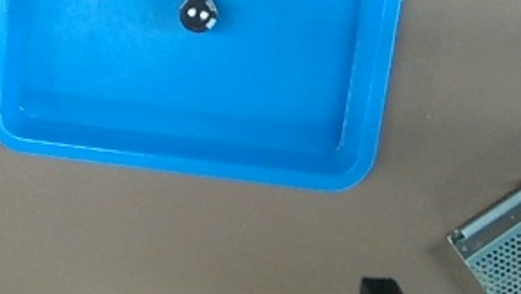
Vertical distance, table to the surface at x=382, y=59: 2.7 cm
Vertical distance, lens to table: 60.2 cm
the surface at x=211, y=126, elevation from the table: 0.0 cm
